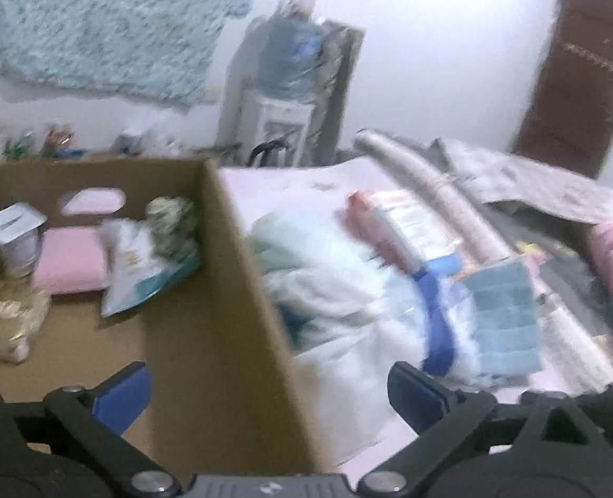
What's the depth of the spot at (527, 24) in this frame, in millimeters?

The depth is 2196mm.

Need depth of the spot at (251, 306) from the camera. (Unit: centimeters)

Approximately 28cm.

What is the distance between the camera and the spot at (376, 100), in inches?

Approximately 84in.

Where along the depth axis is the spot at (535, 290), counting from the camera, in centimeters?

About 44cm.

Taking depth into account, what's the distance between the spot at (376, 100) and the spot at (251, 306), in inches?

My estimate is 83in.

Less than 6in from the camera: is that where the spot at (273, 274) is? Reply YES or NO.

NO.

